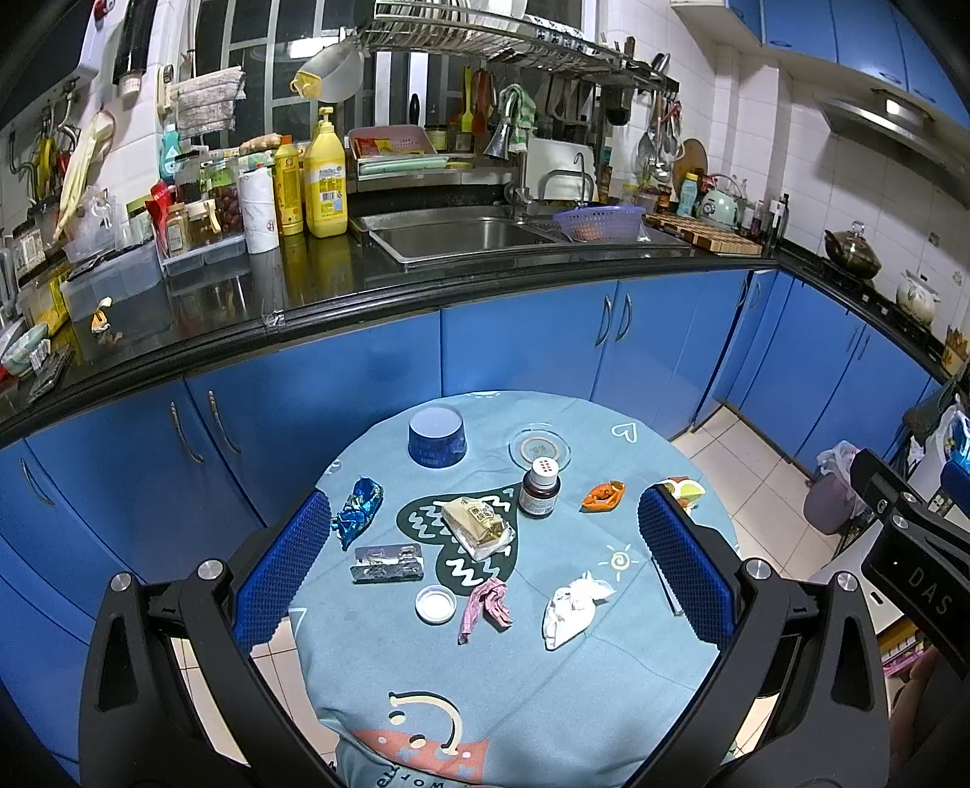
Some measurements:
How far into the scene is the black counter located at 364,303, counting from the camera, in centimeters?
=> Somewhere near 45.6 centimeters.
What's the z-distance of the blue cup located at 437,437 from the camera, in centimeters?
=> Roughly 45.4 centimeters.
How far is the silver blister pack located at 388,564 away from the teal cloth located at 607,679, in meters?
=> Estimated: 0.251 meters.
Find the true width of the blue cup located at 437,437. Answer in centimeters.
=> Probably around 7.2 centimeters.
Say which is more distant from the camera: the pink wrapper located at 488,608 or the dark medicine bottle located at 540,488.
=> The dark medicine bottle sits farther back.
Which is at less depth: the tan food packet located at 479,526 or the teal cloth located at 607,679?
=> It looks like the teal cloth is nearer.
